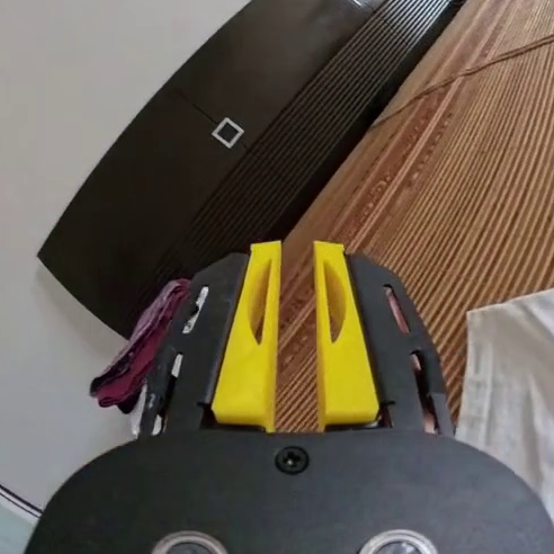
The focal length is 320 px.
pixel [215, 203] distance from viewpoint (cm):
117
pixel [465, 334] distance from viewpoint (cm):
28
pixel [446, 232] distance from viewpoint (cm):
38
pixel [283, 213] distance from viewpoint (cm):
121
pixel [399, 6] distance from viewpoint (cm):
105
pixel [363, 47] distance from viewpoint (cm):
109
